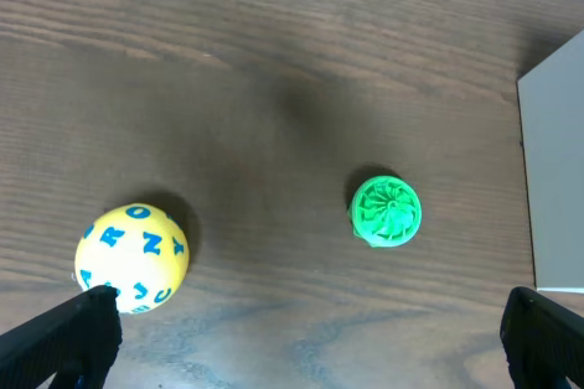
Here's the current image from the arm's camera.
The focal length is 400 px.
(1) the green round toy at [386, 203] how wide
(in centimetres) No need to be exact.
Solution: Around 5 centimetres across.
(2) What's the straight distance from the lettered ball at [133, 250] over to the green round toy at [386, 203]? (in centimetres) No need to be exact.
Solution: Around 17 centimetres, point to point.
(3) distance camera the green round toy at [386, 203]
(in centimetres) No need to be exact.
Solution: About 29 centimetres from the camera.
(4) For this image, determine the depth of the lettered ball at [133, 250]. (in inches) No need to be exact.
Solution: That's 9 inches.
